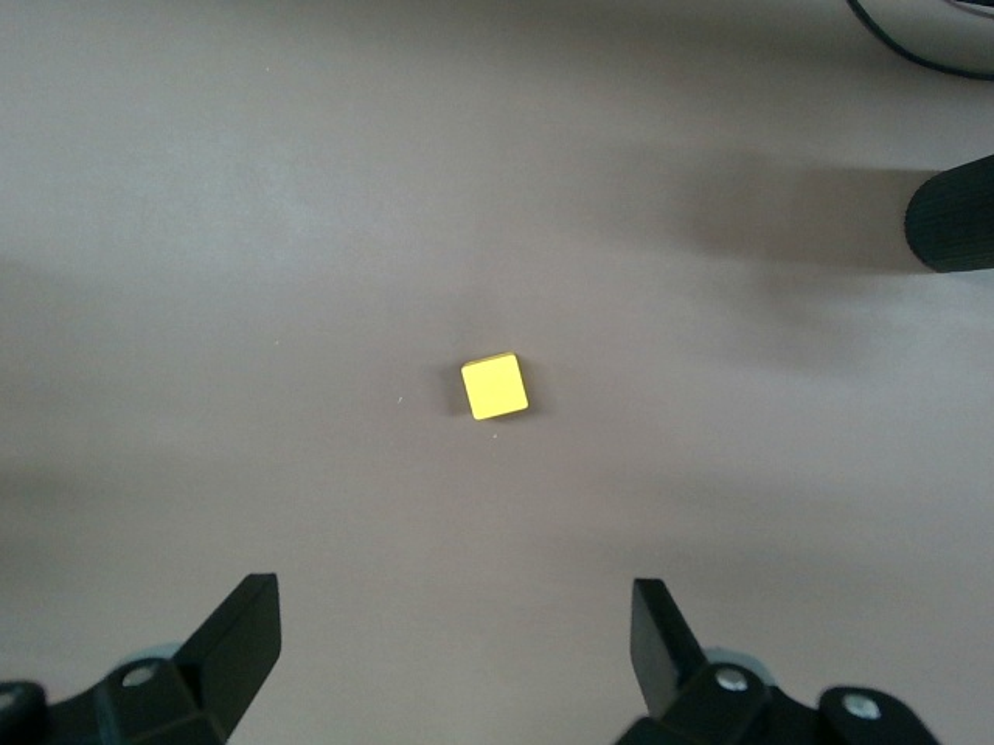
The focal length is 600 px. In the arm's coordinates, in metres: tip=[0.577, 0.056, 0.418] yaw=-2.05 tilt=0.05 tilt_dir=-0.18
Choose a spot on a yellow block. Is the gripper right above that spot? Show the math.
Yellow block: at (494, 387)
Where the gripper would land: (491, 413)
Error right in the picture ≈ 0.003 m
Error up in the picture ≈ 0.024 m
Picture right, in the arm's axes = (cos(yaw), sin(yaw)) = (cos(-2.05), sin(-2.05)) = (-0.461, -0.887)
Picture up, in the arm's axes = (-sin(yaw), cos(yaw)) = (0.887, -0.461)
Move = error right * picture right + error up * picture up = 0.003 * (-0.461, -0.887) + 0.024 * (0.887, -0.461) = (0.020, -0.014) m
Target = tip + move = (0.577, 0.056) + (0.020, -0.014) = (0.597, 0.042) m
Length of the move = sqrt(0.020^2 + (-0.014)^2) = 0.024 m
Lined up (within 0.02 m)? 0.024 >= 0.02, so no
